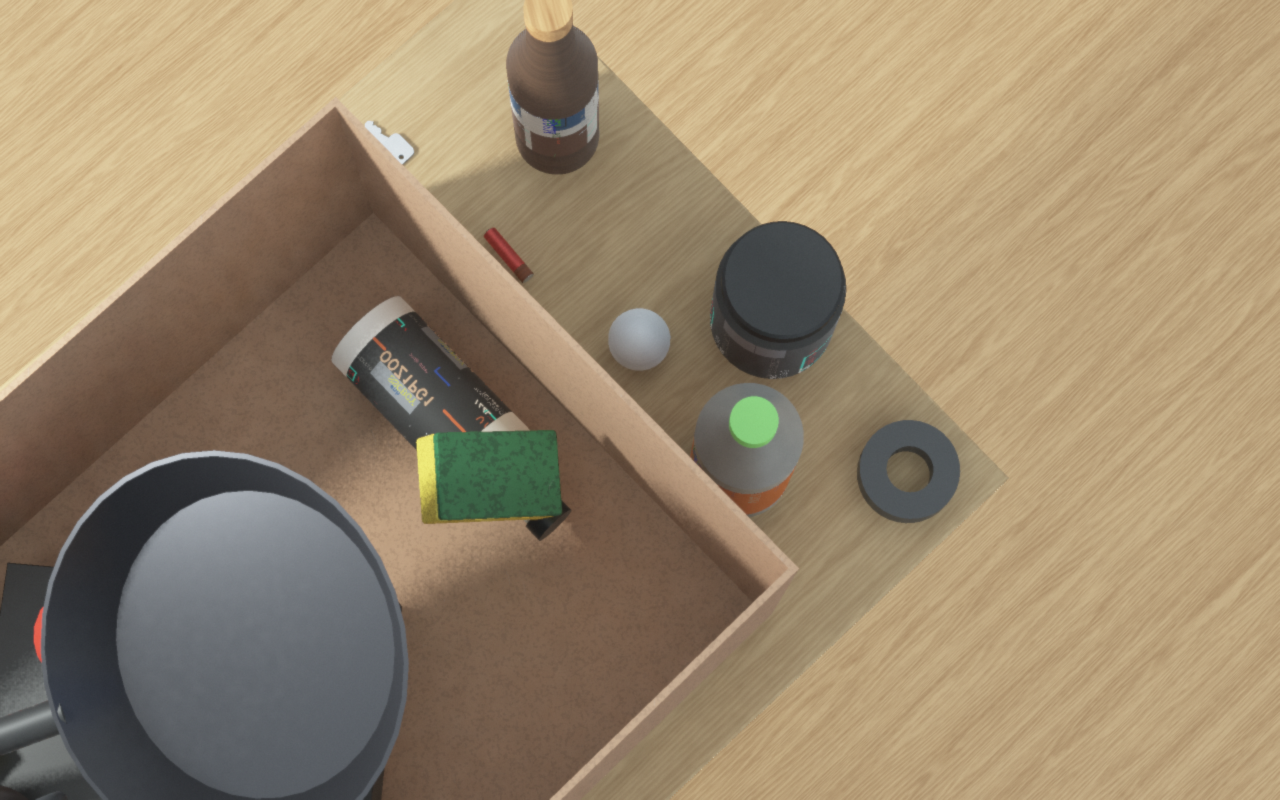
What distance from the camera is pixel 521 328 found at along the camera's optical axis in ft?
4.592

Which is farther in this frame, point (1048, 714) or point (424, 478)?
point (1048, 714)

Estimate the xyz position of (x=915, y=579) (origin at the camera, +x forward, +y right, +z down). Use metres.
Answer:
(2.406, 0.302, 0.197)

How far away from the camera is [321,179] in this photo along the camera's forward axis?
4.631ft

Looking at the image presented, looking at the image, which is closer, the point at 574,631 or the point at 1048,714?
the point at 574,631

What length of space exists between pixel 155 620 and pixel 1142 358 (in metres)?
1.428

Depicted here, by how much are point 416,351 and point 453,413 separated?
0.163ft

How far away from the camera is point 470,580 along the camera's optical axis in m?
1.488

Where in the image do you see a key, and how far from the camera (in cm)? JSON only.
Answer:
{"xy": [392, 143], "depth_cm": 155.3}

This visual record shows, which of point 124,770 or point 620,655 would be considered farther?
point 620,655

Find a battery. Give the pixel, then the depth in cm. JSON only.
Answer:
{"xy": [508, 255], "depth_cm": 153.0}

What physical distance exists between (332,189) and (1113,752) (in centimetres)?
127.9

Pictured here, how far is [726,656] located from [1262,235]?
4.174 ft

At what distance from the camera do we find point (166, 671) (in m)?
1.336

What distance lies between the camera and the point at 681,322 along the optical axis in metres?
1.532

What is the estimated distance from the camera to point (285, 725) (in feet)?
4.308

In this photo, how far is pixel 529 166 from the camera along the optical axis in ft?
5.101

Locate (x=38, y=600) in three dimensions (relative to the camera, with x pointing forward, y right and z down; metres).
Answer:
(1.424, -0.391, 0.130)

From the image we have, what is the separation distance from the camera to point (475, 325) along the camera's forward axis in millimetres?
1526
